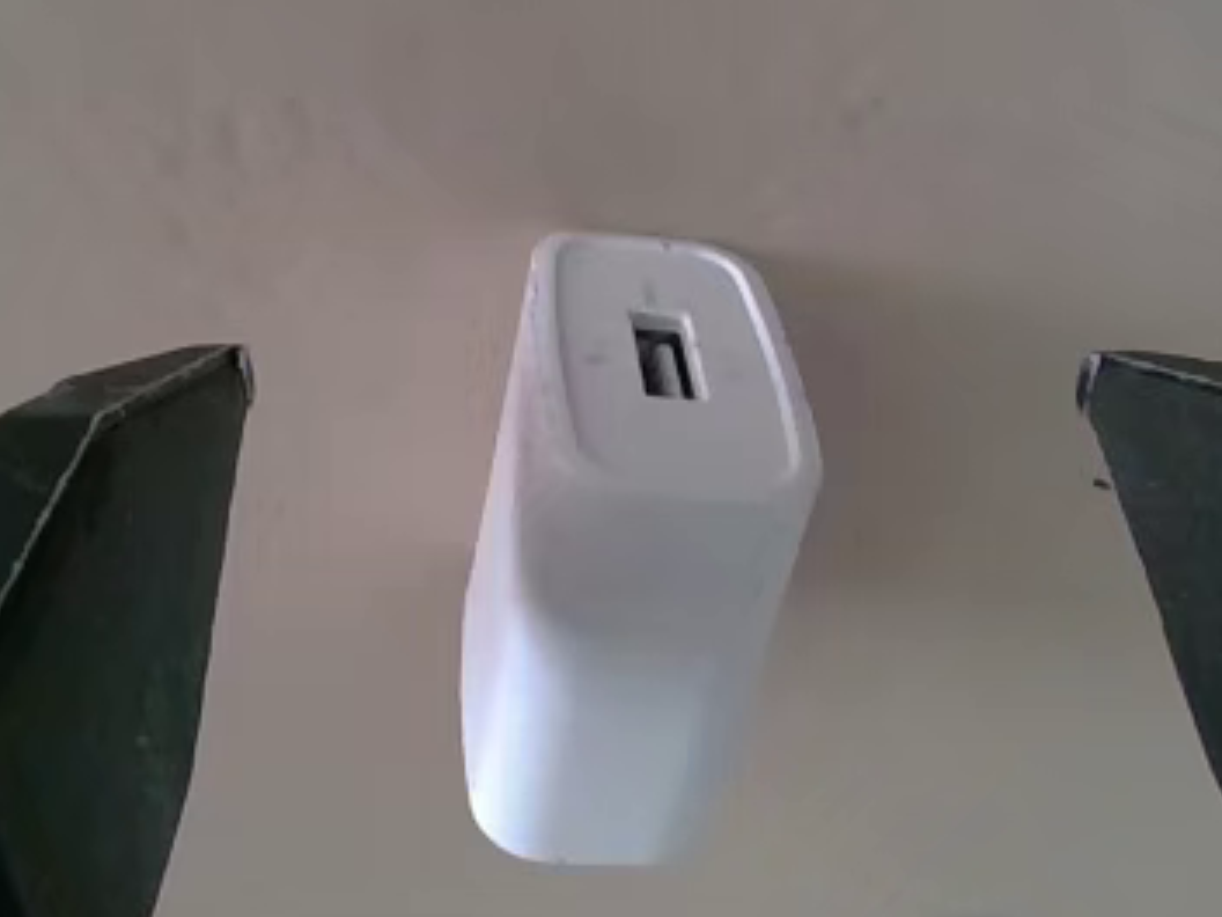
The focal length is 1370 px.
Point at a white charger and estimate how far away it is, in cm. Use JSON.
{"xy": [657, 470], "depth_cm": 9.6}
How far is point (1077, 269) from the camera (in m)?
0.14
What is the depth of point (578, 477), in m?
0.09
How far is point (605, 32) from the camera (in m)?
0.12
